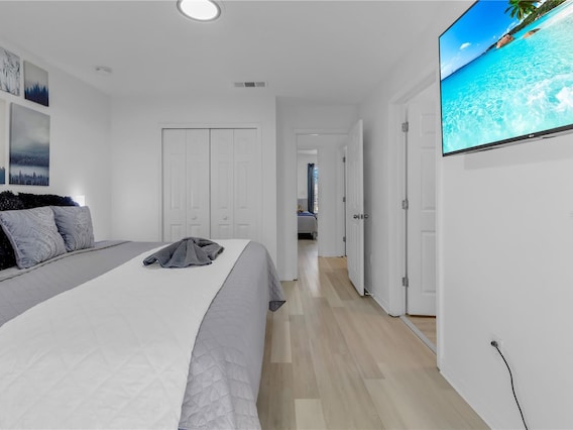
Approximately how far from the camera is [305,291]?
3.92 m

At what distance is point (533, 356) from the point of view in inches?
52.6

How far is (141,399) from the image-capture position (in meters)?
0.92

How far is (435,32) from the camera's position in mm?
2184

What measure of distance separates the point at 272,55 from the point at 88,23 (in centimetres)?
142

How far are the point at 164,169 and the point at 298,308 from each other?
240 centimetres

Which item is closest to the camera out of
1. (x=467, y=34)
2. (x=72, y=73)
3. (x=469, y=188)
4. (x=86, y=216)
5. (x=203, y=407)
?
(x=203, y=407)

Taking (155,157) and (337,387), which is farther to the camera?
(155,157)

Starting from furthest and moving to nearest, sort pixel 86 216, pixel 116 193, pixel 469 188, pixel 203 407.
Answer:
pixel 116 193 > pixel 86 216 > pixel 469 188 > pixel 203 407

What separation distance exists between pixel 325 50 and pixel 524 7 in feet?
5.78

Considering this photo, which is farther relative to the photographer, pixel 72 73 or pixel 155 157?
pixel 155 157

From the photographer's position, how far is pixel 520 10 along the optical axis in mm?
1187

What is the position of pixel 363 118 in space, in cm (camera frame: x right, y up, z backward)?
(99, 124, -404)

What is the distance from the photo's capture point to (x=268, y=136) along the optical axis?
13.0 feet

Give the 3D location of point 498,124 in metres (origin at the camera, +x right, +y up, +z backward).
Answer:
(0.91, 0.39, -1.35)

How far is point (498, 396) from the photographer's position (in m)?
1.55

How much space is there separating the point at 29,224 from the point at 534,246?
2.83 meters

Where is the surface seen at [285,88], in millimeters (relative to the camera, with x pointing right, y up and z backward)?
(-7, 1471, -3639)

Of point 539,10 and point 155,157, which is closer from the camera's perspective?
point 539,10

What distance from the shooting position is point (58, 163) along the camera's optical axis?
3.01 m

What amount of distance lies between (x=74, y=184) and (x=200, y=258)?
220cm

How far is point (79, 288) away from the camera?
4.61ft

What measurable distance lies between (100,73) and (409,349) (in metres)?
3.82
